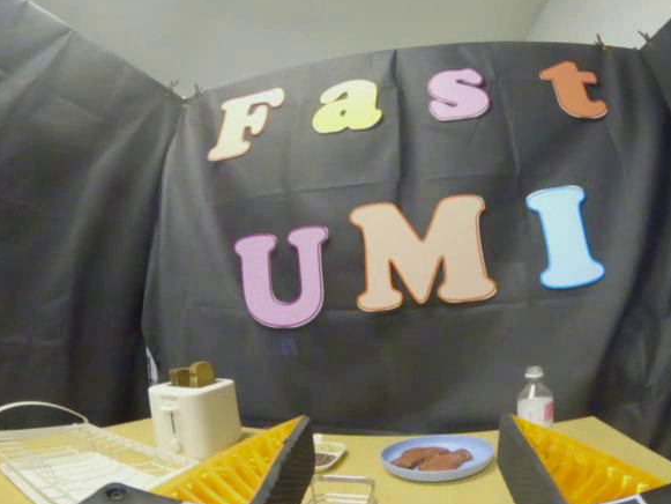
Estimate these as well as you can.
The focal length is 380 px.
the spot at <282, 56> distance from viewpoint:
2184 millimetres
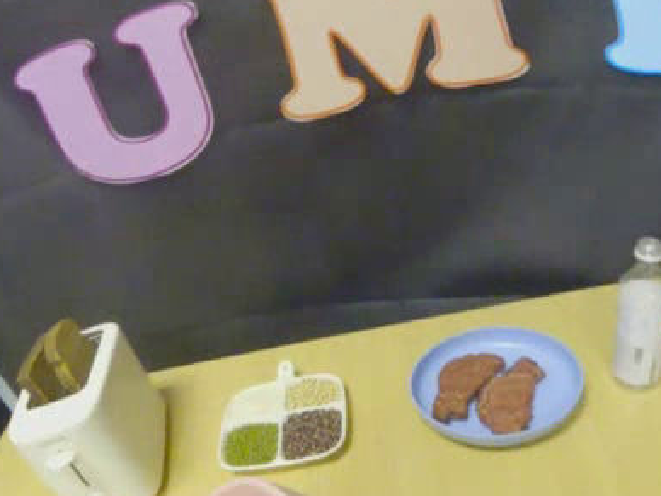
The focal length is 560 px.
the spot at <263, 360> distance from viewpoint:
797 millimetres
